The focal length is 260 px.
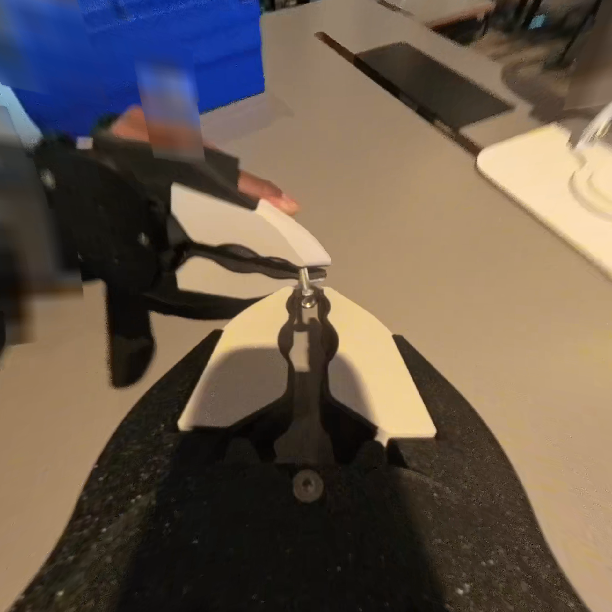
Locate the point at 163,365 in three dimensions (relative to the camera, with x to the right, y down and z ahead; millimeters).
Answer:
(-108, 45, 196)

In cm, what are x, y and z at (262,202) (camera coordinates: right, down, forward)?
(-2.3, -5.5, 13.5)

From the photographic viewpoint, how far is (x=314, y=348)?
19.4cm

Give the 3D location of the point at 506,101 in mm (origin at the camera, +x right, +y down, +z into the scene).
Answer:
(261, -266, 334)

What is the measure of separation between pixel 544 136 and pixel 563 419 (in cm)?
31.0

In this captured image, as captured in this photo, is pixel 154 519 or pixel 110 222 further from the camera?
pixel 110 222

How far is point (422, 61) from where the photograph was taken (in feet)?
1.309

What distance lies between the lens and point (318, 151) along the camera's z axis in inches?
12.10

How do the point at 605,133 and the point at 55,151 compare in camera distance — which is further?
the point at 605,133

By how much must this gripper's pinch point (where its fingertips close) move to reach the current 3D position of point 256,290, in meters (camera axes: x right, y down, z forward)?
(-0.031, 0.001, 0.020)

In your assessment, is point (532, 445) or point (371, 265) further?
point (371, 265)

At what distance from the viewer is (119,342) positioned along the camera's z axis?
0.680 feet

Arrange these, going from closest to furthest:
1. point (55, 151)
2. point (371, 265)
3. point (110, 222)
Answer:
point (55, 151), point (110, 222), point (371, 265)

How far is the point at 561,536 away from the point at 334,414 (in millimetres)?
169

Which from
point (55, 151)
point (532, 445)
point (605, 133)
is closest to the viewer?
point (55, 151)

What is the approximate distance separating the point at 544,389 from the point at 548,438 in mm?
30

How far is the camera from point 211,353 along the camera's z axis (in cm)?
8.3

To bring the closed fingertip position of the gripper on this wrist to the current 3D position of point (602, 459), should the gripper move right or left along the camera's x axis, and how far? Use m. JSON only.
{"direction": "right", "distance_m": 0.173}

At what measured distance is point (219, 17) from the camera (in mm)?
289

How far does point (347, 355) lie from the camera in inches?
3.25

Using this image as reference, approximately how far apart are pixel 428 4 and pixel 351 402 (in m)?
2.885

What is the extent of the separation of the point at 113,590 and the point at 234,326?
0.066 metres

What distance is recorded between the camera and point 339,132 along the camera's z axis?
0.323 metres

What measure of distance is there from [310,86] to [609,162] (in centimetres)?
37.0

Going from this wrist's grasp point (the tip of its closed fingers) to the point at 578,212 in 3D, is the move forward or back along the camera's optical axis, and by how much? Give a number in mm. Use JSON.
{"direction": "forward", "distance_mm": 91}

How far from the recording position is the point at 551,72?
259.8 centimetres

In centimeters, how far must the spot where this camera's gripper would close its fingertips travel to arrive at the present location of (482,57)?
52.5
